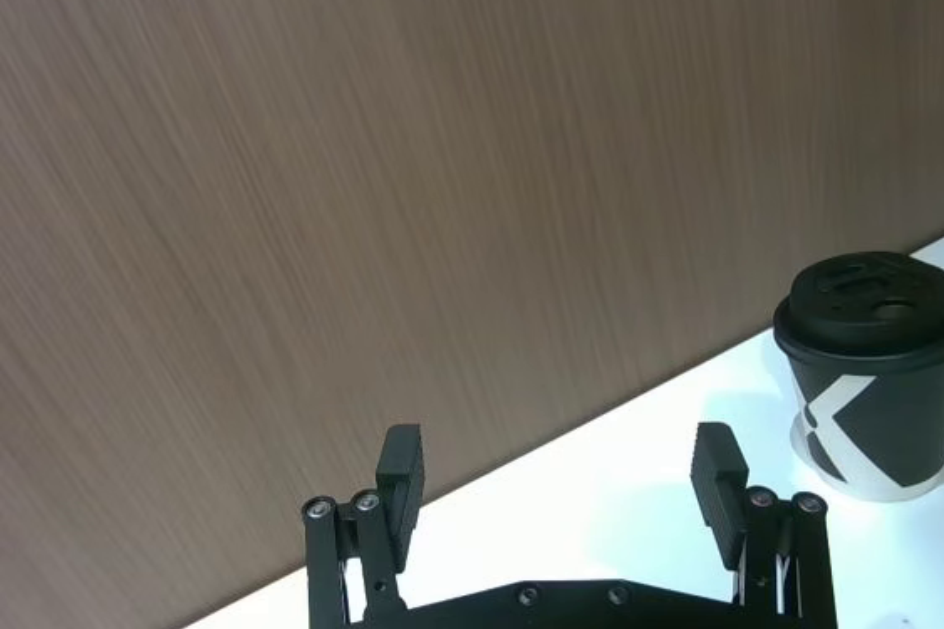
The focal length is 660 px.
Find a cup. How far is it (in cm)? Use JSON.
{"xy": [877, 327], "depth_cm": 28.7}
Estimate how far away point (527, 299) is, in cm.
41.9
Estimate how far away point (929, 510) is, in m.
0.32
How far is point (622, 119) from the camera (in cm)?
40.9
